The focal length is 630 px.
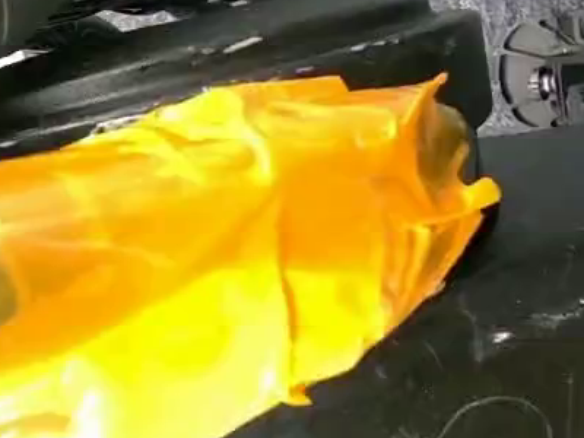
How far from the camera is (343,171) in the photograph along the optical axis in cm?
7.6

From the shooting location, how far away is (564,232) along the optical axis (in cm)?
12.7

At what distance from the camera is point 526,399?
117 mm

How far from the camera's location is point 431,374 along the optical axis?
10.7 centimetres

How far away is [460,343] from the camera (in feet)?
0.357

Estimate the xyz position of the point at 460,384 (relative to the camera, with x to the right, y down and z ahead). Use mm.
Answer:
(28, 28, 110)

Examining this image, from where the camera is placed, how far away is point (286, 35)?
0.097m

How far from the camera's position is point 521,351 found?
0.114 metres

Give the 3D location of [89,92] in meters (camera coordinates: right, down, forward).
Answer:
(-0.030, -0.019, 0.089)

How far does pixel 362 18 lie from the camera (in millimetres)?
104

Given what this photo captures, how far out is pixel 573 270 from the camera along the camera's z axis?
0.121 m

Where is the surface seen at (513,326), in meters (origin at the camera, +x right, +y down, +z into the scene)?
(0.037, 0.018, 0.113)
